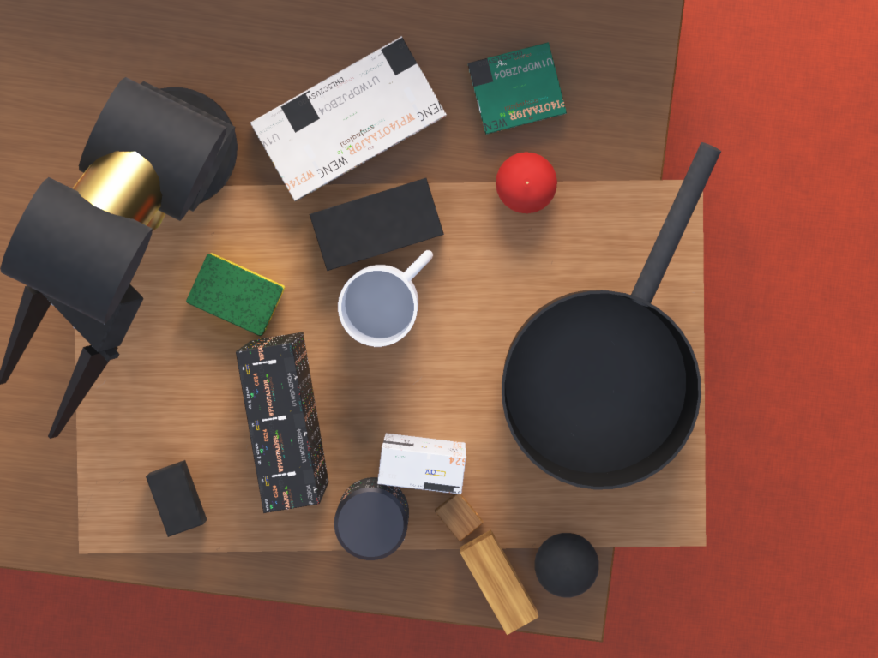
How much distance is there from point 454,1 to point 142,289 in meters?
0.440

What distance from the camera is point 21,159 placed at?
2.936 m

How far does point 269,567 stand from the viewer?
295.5cm

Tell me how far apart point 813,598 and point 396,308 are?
890mm

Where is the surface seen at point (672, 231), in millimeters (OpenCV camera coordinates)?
(232, -97, 2806)

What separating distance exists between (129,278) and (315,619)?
1.126 m

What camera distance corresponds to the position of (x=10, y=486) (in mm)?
2952

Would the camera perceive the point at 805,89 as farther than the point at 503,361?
Yes

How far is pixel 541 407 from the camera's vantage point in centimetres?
294.0

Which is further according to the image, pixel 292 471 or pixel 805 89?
pixel 805 89

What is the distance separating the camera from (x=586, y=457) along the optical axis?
9.652 ft

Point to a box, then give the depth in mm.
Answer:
(422,463), 2782 mm

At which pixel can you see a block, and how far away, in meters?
(459, 516), 2.929 meters

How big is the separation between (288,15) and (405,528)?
1.790ft

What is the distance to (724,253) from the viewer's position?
11.630 ft

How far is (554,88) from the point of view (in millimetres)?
2902

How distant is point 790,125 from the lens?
3.537m

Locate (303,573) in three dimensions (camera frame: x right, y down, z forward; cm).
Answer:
(-14.1, 25.6, 295.5)
